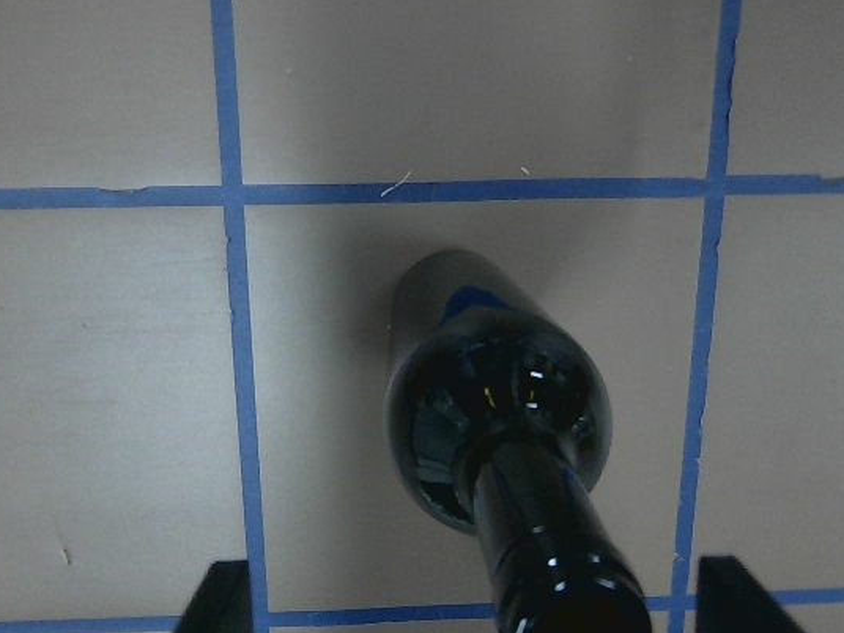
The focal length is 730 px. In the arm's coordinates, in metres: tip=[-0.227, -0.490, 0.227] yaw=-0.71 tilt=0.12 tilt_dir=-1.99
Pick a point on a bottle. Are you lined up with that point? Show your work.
Bottle: at (496, 400)
Going straight down, the gripper lands at: (454, 502)
Gap right in the image ≈ 0.013 m
Gap up in the image ≈ 0.022 m
Image right, in the arm's axes = (cos(yaw), sin(yaw)) = (cos(-0.71), sin(-0.71)) = (0.758, -0.652)
Image up, in the arm's axes = (-sin(yaw), cos(yaw)) = (0.652, 0.758)
Move = gap right × image right + gap up × image up = 0.013 × (0.758, -0.652) + 0.022 × (0.652, 0.758) = (0.024, 0.008) m
New position = tip + move = (-0.227, -0.490) + (0.024, 0.008) = (-0.203, -0.482) m
Distance to move = √(0.024² + 0.008²) = 0.025 m
Lined up (within 0.02 m)? 0.025 ≥ 0.02, so no
